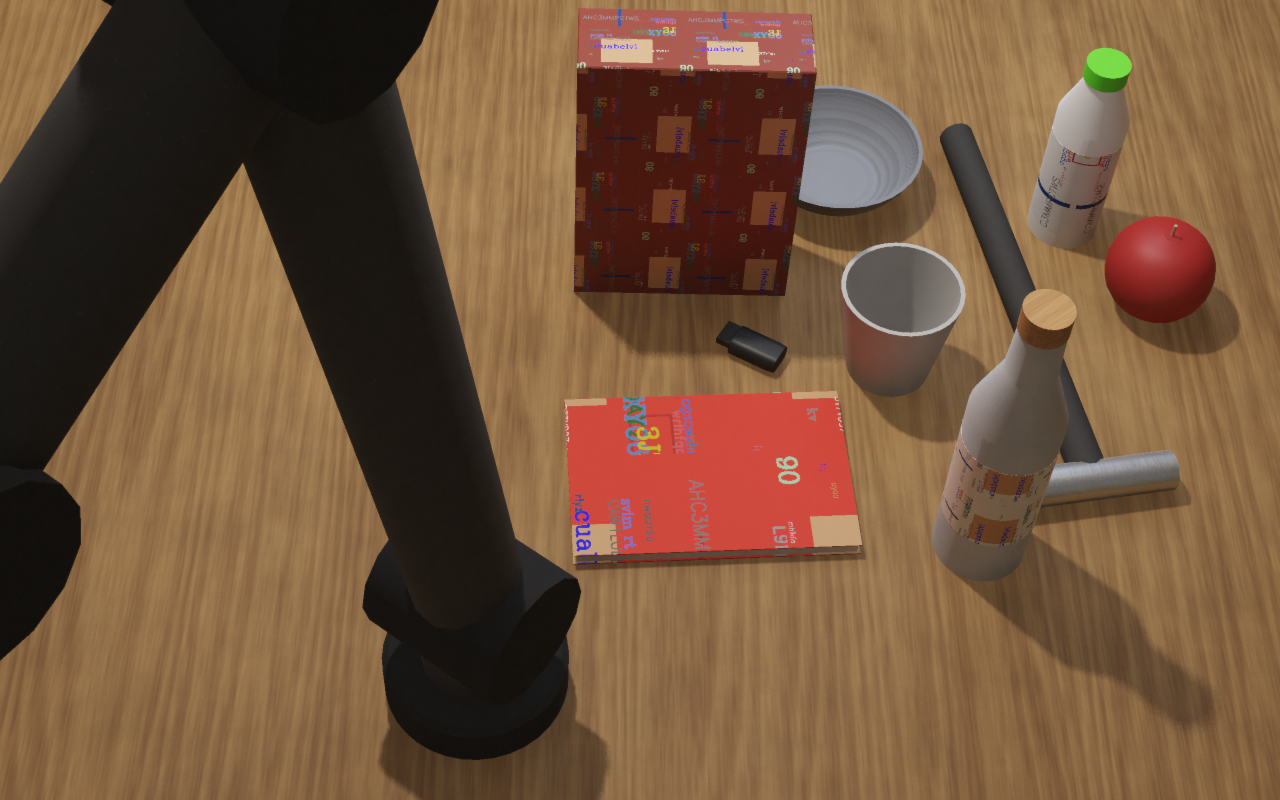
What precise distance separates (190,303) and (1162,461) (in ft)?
2.195

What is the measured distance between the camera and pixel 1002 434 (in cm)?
114.2

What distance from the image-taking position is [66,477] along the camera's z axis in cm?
127.8

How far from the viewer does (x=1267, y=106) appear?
1536 mm

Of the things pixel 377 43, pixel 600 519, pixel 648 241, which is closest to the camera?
pixel 377 43

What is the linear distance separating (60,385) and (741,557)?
0.649 m

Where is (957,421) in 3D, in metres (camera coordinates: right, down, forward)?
(0.215, 0.015, 1.333)

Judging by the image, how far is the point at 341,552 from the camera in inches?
49.20

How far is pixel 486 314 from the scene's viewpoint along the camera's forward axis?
1.376 metres

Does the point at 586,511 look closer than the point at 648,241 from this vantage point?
Yes

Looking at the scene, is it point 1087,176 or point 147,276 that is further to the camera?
point 1087,176

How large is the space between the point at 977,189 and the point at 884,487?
0.873 ft

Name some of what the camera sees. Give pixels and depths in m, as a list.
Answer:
- bottle (1082,153): 1.360 m
- box (689,149): 1.281 m

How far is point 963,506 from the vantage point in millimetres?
1206

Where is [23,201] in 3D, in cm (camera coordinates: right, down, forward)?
(-20.6, -6.6, 65.6)

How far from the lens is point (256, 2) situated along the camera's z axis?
2.045 feet

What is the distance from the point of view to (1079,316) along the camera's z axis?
1.395m

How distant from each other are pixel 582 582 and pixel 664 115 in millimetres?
302
